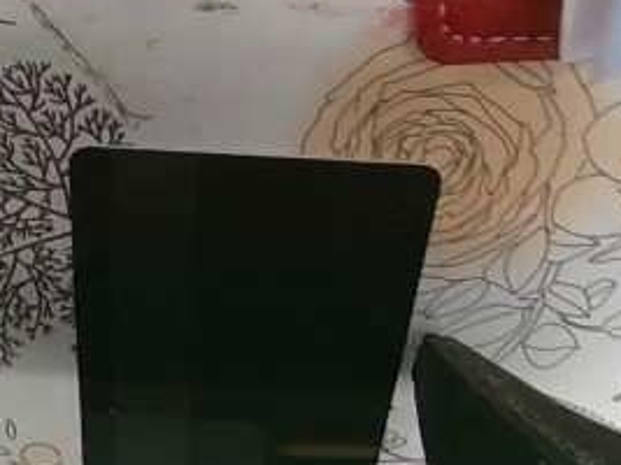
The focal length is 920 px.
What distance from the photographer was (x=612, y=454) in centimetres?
9.9

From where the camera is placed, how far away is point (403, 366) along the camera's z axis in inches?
6.14

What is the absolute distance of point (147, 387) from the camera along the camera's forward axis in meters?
0.155

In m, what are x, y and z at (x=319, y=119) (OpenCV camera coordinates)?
(0.001, -0.016, 0.128)

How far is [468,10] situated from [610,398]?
3.12 inches

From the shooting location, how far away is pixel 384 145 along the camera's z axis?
13.2cm

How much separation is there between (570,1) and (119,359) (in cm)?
9.0

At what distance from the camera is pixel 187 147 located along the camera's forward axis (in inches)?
5.10

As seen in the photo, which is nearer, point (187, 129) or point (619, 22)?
point (619, 22)

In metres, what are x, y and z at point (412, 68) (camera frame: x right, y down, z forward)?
(0.013, -0.022, 0.125)

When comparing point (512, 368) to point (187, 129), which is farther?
point (512, 368)

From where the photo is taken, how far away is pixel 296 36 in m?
0.121

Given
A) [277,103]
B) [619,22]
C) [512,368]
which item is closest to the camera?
[619,22]

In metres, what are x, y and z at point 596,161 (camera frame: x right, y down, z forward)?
(0.040, -0.010, 0.136)

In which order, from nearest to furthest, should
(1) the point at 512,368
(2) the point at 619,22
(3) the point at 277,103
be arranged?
(2) the point at 619,22, (3) the point at 277,103, (1) the point at 512,368

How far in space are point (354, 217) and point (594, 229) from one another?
0.119ft

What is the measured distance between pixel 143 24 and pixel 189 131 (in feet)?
0.056

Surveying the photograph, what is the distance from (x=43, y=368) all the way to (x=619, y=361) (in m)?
0.097

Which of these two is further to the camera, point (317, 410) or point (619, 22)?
point (317, 410)

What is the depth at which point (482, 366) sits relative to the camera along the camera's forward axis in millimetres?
133

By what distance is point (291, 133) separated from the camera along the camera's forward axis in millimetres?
129

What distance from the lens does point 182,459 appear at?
0.545 ft
